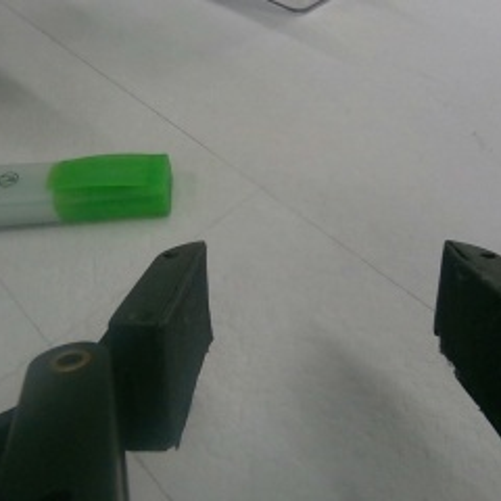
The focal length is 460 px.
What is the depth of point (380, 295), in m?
0.152
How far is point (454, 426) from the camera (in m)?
0.127
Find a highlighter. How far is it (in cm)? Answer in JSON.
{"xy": [9, 193], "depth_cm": 15.9}
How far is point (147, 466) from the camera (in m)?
0.120
